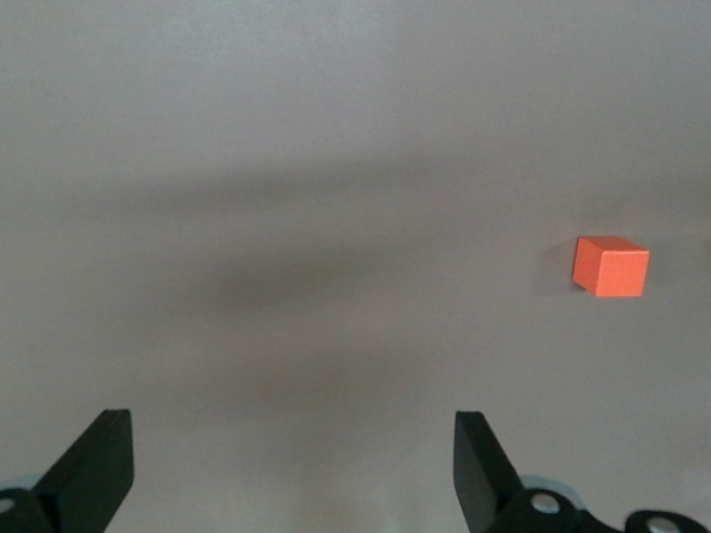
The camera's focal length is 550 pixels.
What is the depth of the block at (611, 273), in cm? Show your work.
Physical size ≈ 6.3 cm
Edge pixels: (611, 236), (611, 296)
Apparent size = 296 - 236 = 60 px
Distance from the camera = focal length · physical size / apparent size = 550 · 6.3 / 60 = 57.8 cm
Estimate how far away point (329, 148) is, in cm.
52.5
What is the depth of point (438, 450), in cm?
62.9
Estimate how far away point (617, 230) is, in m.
0.58
